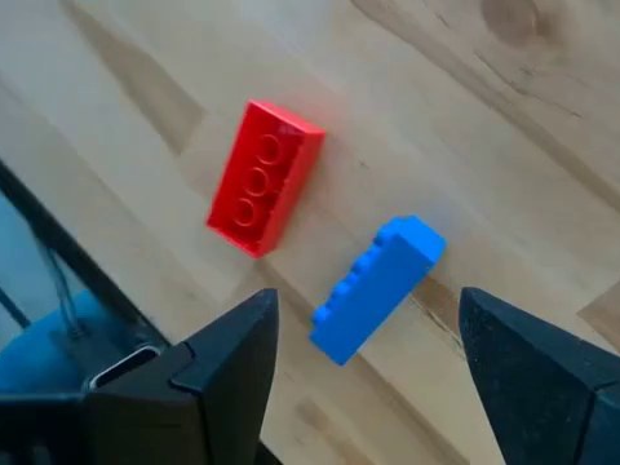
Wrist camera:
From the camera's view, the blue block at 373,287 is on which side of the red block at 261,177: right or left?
right

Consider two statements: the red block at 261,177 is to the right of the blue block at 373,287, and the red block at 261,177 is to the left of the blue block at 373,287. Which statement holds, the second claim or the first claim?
the second claim

